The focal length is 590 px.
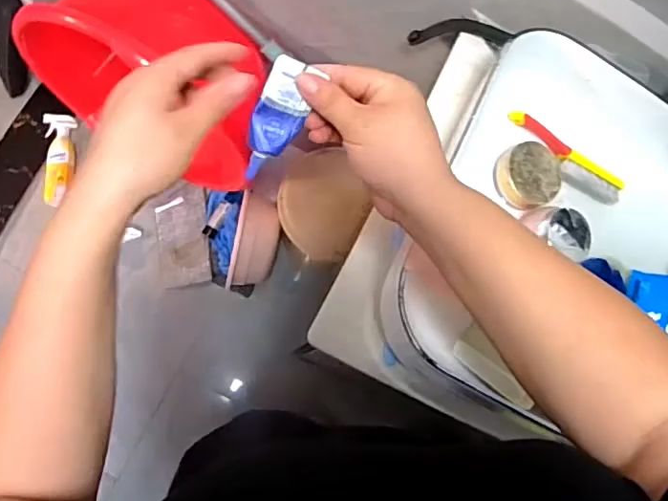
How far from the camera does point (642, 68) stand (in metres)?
0.63

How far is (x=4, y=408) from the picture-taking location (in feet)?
0.95

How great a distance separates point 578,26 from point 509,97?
0.17 metres

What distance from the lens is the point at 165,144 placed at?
0.32 m

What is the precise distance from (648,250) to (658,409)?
43.4 centimetres

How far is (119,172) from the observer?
30.7cm

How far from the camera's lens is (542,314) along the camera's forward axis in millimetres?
318

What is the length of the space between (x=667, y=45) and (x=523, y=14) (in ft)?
0.63

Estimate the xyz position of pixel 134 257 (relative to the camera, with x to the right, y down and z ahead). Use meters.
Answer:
(-0.464, 0.018, 1.325)

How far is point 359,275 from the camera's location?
62.1cm

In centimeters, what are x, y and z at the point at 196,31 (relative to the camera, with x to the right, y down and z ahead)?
(-26.6, -42.4, 107.2)

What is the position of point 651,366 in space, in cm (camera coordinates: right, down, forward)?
(17.2, 6.5, 28.3)

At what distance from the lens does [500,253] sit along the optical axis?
1.103 ft

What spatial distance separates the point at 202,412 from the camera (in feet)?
4.41

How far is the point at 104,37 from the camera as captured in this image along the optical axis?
34.45 inches
